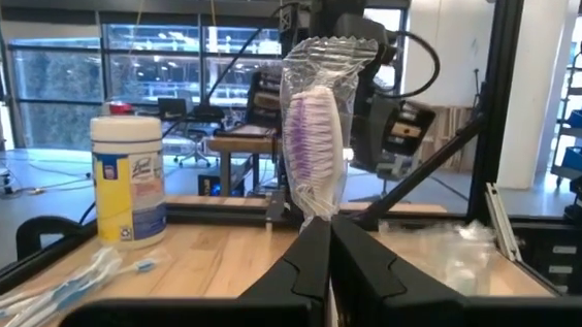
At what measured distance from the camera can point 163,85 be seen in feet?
15.17

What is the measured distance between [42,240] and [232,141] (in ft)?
4.58

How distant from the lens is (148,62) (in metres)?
4.60

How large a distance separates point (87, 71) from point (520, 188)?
589.2cm

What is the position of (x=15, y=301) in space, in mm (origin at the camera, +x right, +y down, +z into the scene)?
(-321, 162, 392)

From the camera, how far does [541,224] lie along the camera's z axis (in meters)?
0.66

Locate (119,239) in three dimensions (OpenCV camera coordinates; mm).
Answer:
(-275, 122, 538)

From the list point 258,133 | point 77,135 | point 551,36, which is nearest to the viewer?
point 258,133

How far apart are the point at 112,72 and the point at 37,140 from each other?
1484mm

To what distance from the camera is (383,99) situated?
1.025 feet

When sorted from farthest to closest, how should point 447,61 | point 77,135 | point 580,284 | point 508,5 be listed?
1. point 77,135
2. point 447,61
3. point 580,284
4. point 508,5

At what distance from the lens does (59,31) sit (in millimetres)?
4549

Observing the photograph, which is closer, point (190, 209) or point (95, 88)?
point (190, 209)

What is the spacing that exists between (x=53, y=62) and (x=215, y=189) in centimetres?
378.8

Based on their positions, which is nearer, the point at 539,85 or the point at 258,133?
the point at 258,133

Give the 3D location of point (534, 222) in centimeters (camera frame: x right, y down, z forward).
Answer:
(50.4, 12.2, 67.0)

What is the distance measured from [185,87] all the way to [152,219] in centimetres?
437.5

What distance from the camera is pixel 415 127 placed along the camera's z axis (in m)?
0.33

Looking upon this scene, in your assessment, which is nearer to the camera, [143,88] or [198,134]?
[198,134]

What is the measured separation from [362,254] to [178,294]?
41.6cm

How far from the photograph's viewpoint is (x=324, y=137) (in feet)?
0.41

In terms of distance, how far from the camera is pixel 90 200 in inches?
131.57

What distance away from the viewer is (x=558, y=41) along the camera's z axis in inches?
143.79
